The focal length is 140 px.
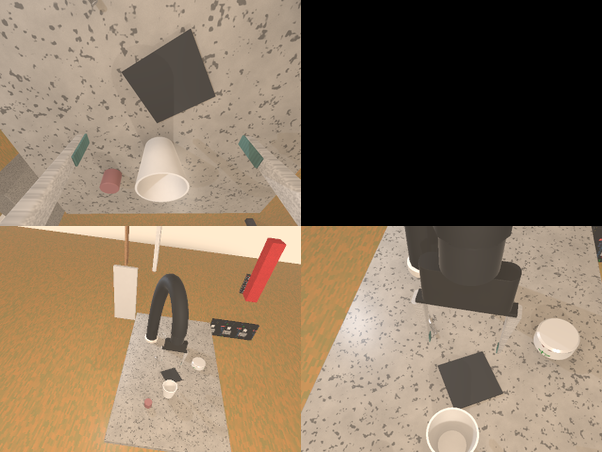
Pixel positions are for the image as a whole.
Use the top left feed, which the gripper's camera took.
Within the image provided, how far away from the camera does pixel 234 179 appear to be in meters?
0.319

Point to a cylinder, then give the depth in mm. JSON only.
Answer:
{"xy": [111, 181], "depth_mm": 273}

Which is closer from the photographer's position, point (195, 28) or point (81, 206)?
point (195, 28)

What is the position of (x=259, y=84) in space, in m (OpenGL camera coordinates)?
(0.151, 0.040, -0.193)

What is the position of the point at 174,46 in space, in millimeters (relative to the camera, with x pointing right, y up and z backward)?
(28, 79, -165)

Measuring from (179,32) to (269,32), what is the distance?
0.102m

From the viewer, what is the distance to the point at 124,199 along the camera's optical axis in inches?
14.62

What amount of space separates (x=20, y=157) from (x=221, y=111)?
1.565m

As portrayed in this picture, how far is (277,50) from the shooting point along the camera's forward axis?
17.0 centimetres

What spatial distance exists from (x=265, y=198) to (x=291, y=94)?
316 mm

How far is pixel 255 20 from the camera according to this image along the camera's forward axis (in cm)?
15.3

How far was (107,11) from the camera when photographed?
5.88 inches

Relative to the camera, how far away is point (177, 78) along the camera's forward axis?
0.610 ft

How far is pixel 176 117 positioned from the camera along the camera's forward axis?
0.225 meters

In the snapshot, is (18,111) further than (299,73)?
Yes

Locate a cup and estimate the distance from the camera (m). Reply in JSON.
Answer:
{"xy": [159, 163], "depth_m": 0.190}

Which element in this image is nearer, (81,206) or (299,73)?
(299,73)

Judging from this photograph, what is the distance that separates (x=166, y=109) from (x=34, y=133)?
23.4 centimetres

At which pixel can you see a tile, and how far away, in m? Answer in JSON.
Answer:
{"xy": [171, 78], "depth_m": 0.186}

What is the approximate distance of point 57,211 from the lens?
1.389 meters
